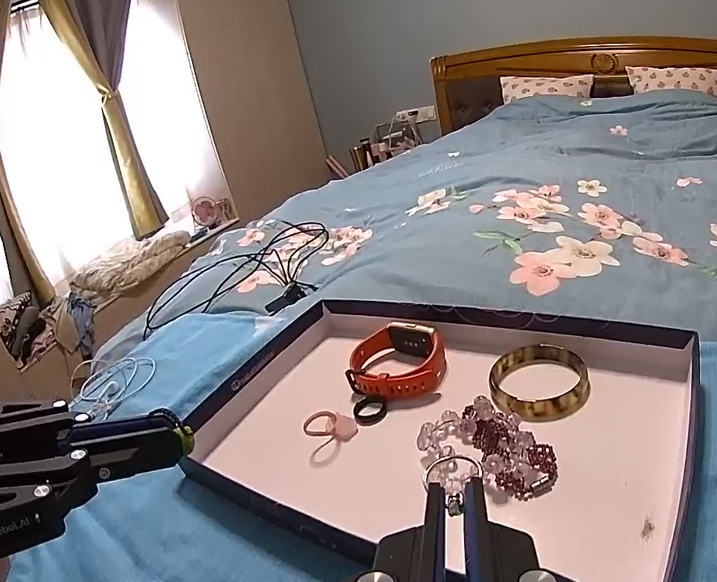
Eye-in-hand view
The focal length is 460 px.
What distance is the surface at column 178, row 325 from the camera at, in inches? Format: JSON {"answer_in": 22.2}
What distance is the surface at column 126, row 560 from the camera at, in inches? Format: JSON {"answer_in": 9.1}
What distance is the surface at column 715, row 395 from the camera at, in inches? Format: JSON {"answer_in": 7.8}
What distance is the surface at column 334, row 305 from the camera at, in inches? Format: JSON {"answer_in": 15.7}
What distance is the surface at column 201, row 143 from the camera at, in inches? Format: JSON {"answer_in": 97.3}
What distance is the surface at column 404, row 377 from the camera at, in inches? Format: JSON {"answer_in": 11.2}
